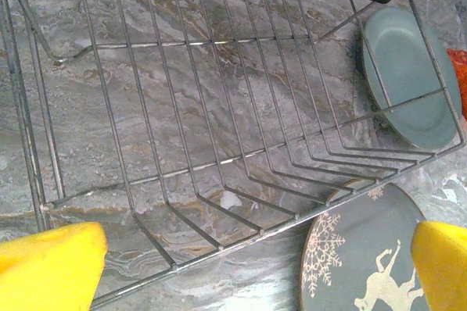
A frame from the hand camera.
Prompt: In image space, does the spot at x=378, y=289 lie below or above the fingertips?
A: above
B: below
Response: B

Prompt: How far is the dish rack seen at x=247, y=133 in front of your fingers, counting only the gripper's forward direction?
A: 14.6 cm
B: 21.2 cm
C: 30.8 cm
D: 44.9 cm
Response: B

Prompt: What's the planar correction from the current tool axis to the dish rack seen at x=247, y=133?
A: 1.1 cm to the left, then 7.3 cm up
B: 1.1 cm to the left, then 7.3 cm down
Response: B

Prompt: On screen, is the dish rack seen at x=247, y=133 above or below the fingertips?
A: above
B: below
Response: A

